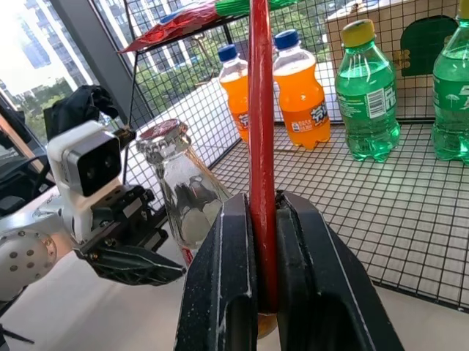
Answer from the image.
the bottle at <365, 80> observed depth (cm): 28.7
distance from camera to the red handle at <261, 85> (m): 0.079
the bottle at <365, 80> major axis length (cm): 14.7
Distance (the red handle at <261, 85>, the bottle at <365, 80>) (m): 0.252
